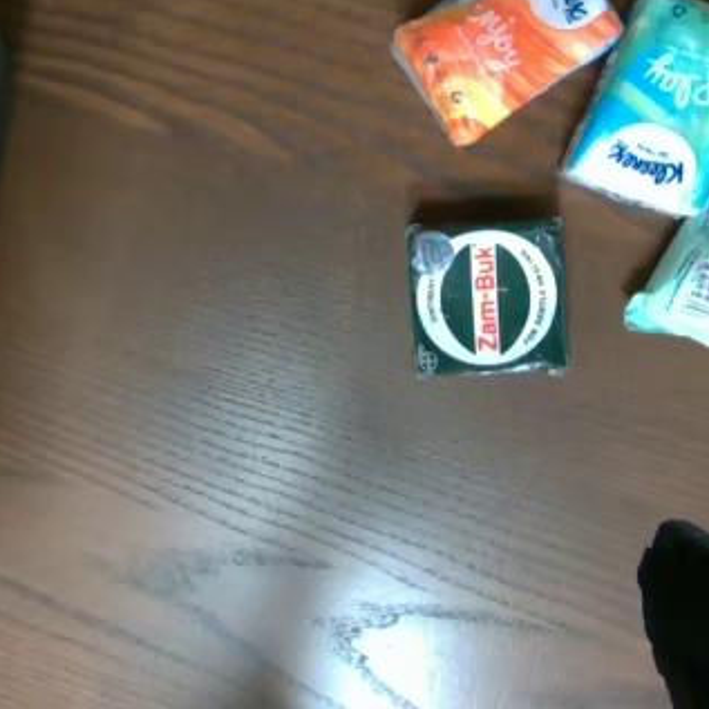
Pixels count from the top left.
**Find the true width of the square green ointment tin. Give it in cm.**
6.0 centimetres

